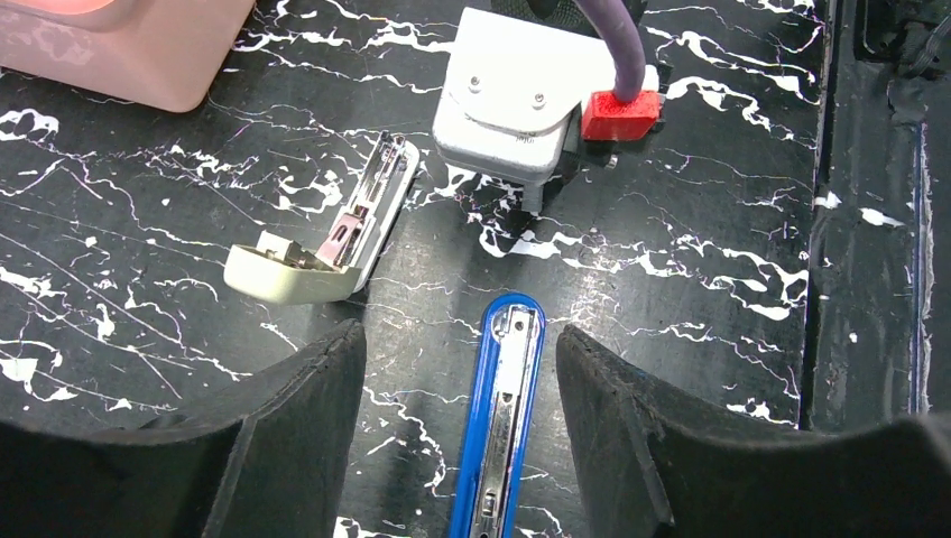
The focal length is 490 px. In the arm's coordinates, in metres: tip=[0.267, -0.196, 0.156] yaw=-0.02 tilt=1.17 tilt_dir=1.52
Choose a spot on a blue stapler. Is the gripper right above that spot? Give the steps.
Blue stapler: at (502, 415)
Spot straight below the gripper: (444, 372)
Offset right in the picture ≈ 0.029 m
Offset up in the picture ≈ -0.024 m
Picture right, in the arm's axes = (cos(yaw), sin(yaw)) = (cos(-0.02), sin(-0.02)) = (1.000, -0.020)
Picture up, in the arm's axes = (-sin(yaw), cos(yaw)) = (0.020, 1.000)
Move = offset right × picture right + offset up × picture up = 0.029 × (1.000, -0.020) + (-0.024) × (0.020, 1.000) = (0.029, -0.025) m
Goal = tip + move = (0.267, -0.196) + (0.029, -0.025) = (0.296, -0.221) m
Length of the move = √(0.029² + (-0.025)²) = 0.038 m
Lined up (within 0.02 m)? 0.038 ≥ 0.02, so no
